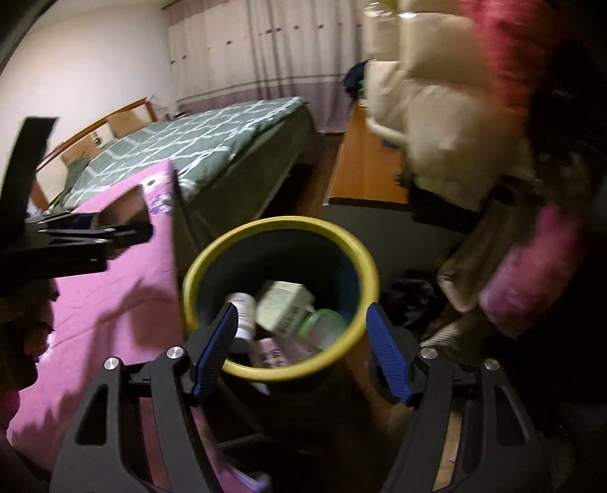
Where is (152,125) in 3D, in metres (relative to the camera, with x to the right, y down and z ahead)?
(-1.757, -1.451, 2.054)

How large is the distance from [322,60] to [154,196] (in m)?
2.722

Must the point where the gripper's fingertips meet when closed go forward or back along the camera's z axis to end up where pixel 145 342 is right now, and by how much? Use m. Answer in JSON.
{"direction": "forward", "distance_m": 0.035}

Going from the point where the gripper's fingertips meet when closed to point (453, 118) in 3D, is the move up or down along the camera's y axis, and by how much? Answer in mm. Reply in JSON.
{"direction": "up", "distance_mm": 159}

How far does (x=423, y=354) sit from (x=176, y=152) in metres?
1.419

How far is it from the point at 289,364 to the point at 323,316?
0.318ft

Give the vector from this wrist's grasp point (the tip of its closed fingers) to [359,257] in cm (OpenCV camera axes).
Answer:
(7.0, -2.5, 14.7)

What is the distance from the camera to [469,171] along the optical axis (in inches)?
6.98

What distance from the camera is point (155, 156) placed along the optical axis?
1190 mm

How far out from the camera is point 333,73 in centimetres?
212.0

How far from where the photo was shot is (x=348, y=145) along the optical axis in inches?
34.55

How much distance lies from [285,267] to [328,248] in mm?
85

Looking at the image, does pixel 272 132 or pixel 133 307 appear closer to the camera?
pixel 133 307

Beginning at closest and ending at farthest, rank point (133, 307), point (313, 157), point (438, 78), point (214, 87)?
point (438, 78)
point (133, 307)
point (313, 157)
point (214, 87)

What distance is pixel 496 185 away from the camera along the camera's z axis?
0.185 meters

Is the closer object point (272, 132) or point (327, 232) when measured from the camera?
point (327, 232)

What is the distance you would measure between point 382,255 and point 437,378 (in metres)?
0.654

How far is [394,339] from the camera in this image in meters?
0.082

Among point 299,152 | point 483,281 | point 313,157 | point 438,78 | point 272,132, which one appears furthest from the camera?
point 313,157

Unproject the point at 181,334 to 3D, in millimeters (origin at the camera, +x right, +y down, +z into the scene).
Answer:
(-114, 82, 190)

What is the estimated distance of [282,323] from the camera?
0.290 metres

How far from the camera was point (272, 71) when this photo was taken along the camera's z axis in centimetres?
224.2

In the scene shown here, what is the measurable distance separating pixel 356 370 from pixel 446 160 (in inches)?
30.72

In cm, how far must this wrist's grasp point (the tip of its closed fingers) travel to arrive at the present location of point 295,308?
17.4

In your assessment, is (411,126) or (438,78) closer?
(438,78)

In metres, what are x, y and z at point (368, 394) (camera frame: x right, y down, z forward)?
(0.237, 0.515, 0.682)

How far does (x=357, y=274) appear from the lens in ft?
0.930
